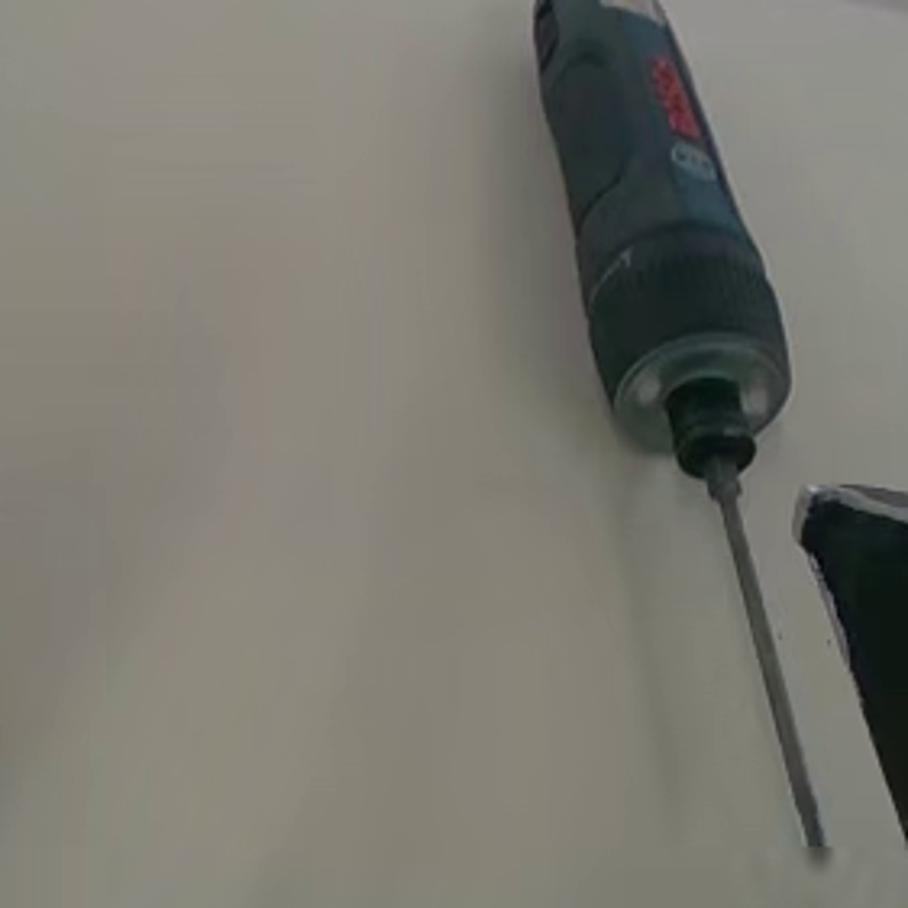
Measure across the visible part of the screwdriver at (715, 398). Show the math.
True size ≈ 3.4 cm
Edges: (620, 422), (789, 380)
Size in the image = √((789 - 620)² + (422 - 380)²) = 174 px
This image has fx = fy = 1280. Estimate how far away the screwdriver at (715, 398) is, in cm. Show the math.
Distance = focal length · true size / size in the image = 1280 · 3.4 / 174 = 25.0 cm
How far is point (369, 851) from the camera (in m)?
0.20
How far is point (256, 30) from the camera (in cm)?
36.6
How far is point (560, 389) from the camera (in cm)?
28.1
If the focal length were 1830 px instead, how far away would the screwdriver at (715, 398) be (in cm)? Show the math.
Distance = focal length · true size / size in the image = 1830 · 3.4 / 174 = 35.8 cm
